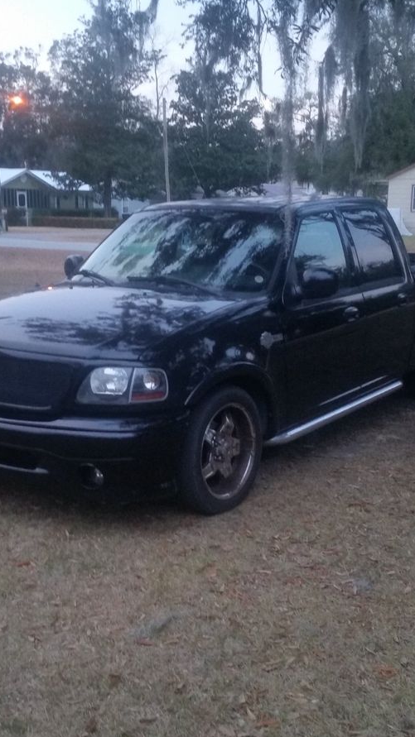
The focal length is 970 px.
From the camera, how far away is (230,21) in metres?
6.76

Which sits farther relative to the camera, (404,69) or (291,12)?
(404,69)

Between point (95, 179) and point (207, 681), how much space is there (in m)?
50.1

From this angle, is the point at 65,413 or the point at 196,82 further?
the point at 196,82

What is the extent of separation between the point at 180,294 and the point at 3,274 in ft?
50.6

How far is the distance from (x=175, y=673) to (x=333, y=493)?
237 centimetres

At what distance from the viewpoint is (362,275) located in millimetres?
6900

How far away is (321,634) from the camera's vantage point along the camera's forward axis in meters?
4.04

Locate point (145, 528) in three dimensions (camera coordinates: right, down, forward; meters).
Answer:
(-0.33, 0.85, 5.14)

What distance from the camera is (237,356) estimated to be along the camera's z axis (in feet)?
17.5

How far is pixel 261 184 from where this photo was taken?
1233 cm

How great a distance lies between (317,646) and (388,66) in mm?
5816

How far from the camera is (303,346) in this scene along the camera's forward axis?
600 cm

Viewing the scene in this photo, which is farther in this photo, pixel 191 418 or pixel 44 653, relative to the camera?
pixel 191 418

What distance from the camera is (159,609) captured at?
13.8 ft

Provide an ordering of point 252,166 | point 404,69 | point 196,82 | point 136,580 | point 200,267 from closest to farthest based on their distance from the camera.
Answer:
point 136,580
point 200,267
point 196,82
point 404,69
point 252,166

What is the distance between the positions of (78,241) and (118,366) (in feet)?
108

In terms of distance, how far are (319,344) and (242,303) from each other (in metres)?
0.81

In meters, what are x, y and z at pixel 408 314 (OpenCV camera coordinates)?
(1.53, -0.41, 7.44)

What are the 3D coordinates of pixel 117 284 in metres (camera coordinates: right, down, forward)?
(-0.56, -0.53, 6.09)

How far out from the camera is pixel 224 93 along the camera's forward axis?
7291mm

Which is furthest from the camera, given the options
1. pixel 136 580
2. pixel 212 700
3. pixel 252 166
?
pixel 252 166

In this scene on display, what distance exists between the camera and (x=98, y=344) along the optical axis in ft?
16.4
